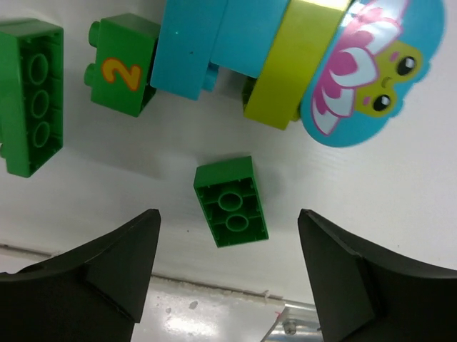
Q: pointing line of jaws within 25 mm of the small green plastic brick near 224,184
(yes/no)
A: Yes.
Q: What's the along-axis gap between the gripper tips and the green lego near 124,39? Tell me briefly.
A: Looks like 19 mm.
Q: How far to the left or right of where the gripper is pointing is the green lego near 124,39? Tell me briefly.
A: Maybe 35 mm to the left.
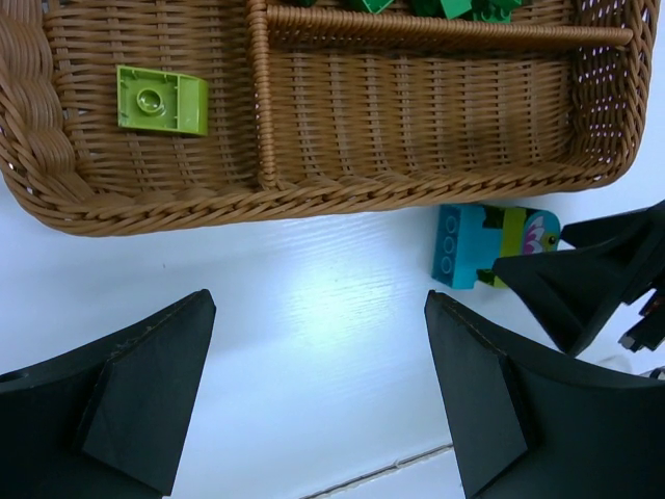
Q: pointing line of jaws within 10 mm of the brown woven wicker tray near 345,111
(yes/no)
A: No.
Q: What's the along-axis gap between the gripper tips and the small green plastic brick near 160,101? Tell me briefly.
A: Looks like 131 mm.
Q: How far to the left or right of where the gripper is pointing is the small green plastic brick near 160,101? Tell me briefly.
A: Maybe 92 mm to the left.
